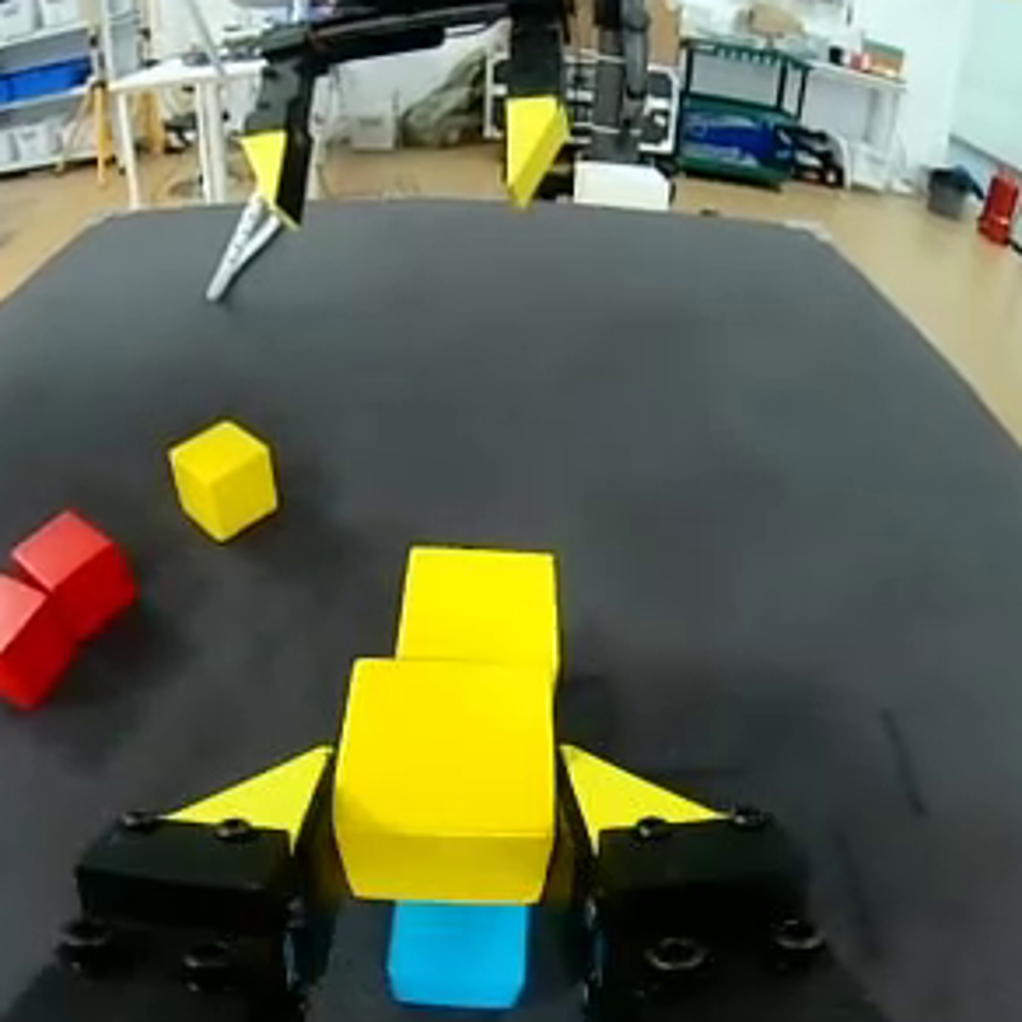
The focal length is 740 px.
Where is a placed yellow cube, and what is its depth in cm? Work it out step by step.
Position in the image: (477, 607)
Edges: (404, 598), (557, 616)
Size in pixels = √((557 - 404)² + (616 - 598)²) = 154 px
Physical size ≈ 3.0 cm
Distance from the camera = focal length × physical size / size in pixels = 740 × 3.0 / 154 = 14.4 cm
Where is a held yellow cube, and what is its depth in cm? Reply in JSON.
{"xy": [442, 778], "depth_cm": 9.5}
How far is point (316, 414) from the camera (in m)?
0.352
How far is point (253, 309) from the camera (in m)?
0.442
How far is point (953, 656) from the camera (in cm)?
23.9
